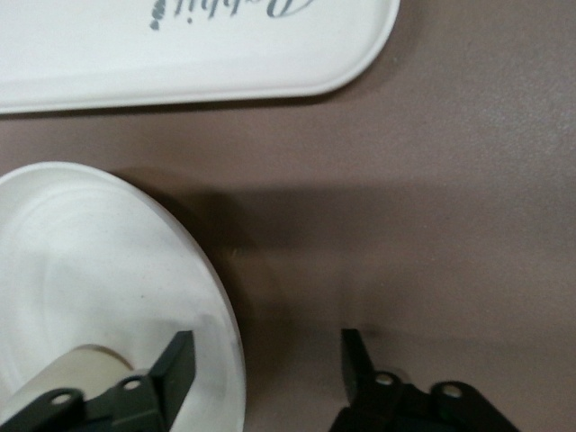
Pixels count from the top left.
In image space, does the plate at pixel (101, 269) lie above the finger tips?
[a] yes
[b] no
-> a
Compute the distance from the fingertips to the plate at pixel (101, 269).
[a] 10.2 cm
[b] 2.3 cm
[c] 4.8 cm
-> a
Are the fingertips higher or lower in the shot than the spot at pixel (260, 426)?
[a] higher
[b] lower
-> a
